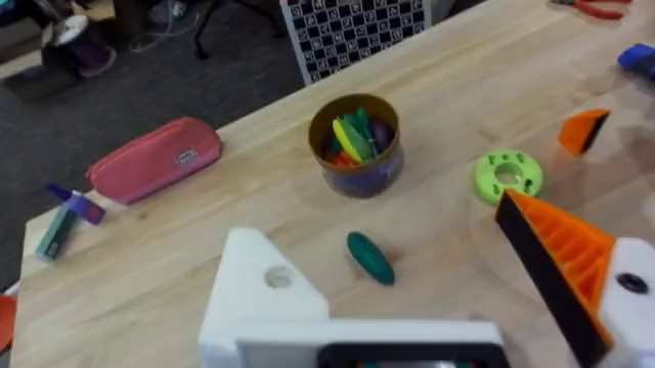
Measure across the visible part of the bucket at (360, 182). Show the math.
Physical size ≈ 16.2 cm
Edges: (348, 95), (362, 196)
Apparent size = sqrt((362 - 348)^2 + (196 - 95)^2) = 102 px
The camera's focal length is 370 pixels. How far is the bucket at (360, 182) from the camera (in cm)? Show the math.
Depth = focal length * physical size / apparent size = 370 * 16.2 / 102 = 58.8 cm
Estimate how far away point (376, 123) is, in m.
0.59
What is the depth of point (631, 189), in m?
0.50
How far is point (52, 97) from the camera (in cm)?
280.0
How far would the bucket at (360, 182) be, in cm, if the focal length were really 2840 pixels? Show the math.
Depth = focal length * physical size / apparent size = 2840 * 16.2 / 102 = 451.1 cm
